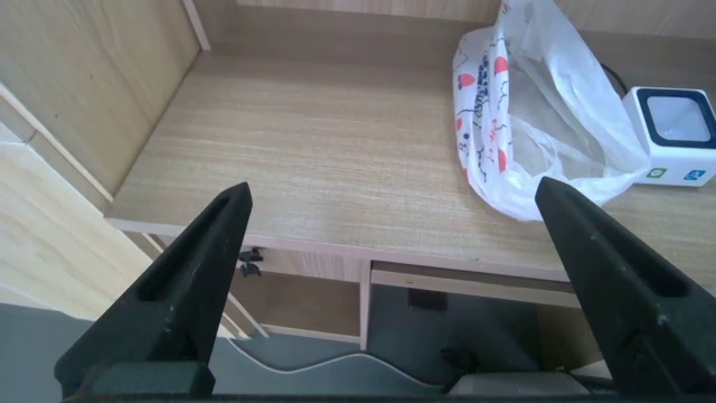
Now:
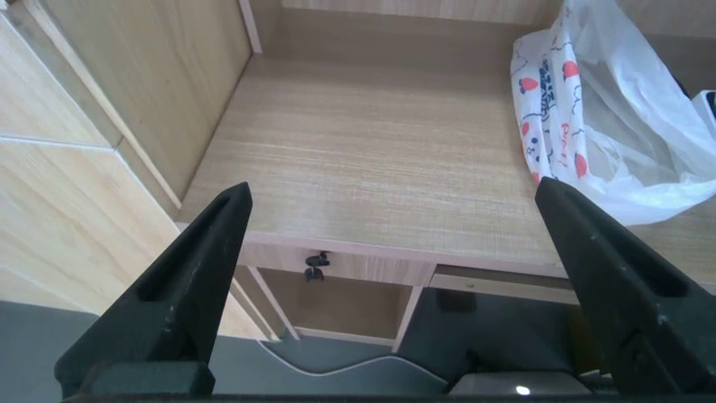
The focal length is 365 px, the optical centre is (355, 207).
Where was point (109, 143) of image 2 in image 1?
[18, 138]
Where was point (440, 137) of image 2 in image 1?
[378, 133]
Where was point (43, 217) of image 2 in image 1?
out of view
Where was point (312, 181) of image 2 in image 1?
[245, 177]
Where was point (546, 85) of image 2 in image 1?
[482, 81]
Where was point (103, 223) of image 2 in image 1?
[39, 218]
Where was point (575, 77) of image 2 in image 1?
[504, 73]
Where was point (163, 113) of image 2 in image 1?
[87, 109]
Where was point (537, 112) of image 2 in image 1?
[470, 108]
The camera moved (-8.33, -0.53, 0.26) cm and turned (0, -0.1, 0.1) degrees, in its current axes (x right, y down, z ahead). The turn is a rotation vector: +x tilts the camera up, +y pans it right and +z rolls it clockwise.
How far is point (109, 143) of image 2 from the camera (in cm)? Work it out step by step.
In image 1: (18, 138)
Lens distortion: small
With the camera's turn undone = (18, 138) rotated by (0, 0.1, -0.1) degrees = (19, 139)
Parallax in x = 19 - 109 = -90 px
Pixels from centre = 19 - 355 = -336 px
Depth = (focal length * move right - pixels from centre * move ahead) / parallax = (365 * (-8.33) - (-336) * 0.26) / (-90) = (-3040.45 - (-87.36)) / (-90) = -2953.09 / (-90) = 32.8 cm
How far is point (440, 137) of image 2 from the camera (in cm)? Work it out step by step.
In image 1: (378, 133)
Lens distortion: small
With the camera's turn undone = (378, 133) rotated by (0, 0.1, -0.1) degrees = (379, 133)
Parallax in x = 379 - 440 = -61 px
Pixels from centre = 379 - 355 = 24 px
Depth = (focal length * move right - pixels from centre * move ahead) / parallax = (365 * (-8.33) - 24 * 0.26) / (-61) = (-3040.45 - 6.24) / (-61) = -3046.69 / (-61) = 49.9 cm
